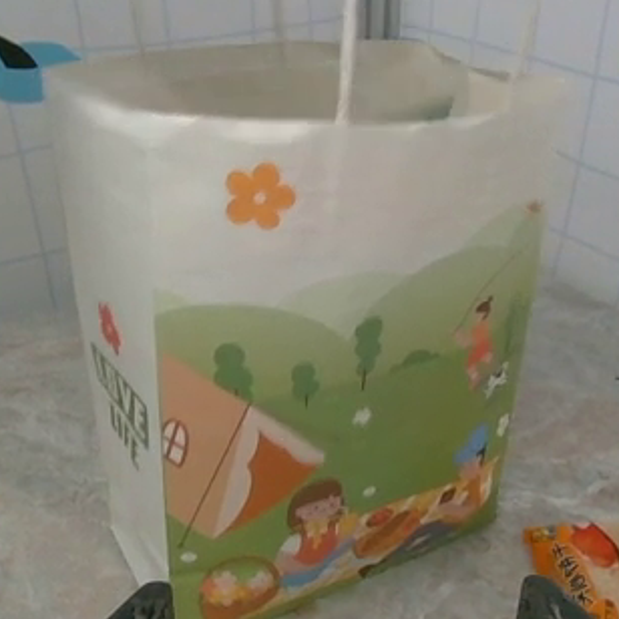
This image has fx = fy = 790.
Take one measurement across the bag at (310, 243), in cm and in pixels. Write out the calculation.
Physical size ≈ 29.5 cm
Edges: (224, 46), (441, 542)
Size in pixels = √((441 − 224)² + (542 − 46)²) = 541 px
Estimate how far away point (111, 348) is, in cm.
35.6
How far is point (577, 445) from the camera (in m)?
0.54
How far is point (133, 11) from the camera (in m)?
0.70
